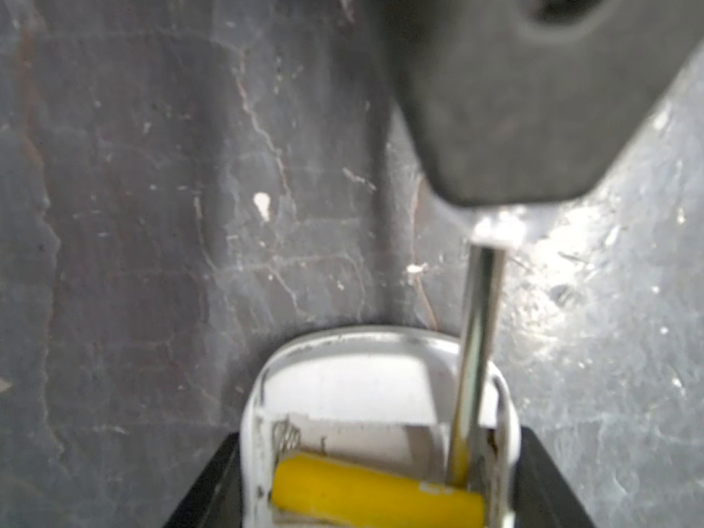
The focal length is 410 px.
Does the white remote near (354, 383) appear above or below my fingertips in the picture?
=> above
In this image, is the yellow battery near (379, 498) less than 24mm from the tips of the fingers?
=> yes
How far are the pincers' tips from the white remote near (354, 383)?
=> about 2.7cm
